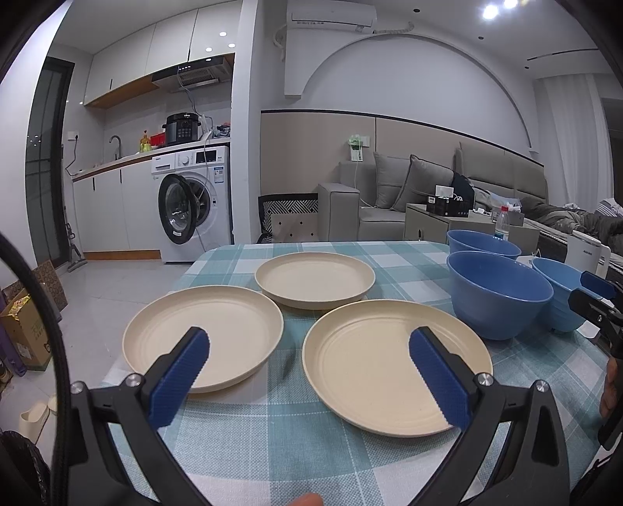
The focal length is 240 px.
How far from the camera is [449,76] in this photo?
1.70 m

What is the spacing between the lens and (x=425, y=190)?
5.138 ft

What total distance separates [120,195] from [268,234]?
56.32 inches

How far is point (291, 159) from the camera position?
1.99 meters

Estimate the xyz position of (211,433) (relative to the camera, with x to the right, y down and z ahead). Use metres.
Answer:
(-0.080, 0.143, 0.145)

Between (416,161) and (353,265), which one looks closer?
(353,265)

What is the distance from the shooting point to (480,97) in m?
1.75

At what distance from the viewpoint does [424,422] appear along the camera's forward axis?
14.4 cm

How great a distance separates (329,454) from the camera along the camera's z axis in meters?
0.14

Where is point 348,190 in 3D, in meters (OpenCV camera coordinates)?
(0.240, -0.419, 1.410)

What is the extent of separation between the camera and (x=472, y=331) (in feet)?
0.72

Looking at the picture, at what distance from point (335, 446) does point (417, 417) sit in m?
0.07

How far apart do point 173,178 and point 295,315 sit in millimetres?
1436

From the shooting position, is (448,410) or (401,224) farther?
(401,224)

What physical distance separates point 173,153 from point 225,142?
1.292ft

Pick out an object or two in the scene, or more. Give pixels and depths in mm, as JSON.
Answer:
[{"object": "table", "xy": [273, 440], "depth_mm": 146}]

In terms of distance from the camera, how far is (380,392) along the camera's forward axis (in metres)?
0.19

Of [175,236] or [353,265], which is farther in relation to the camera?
[175,236]
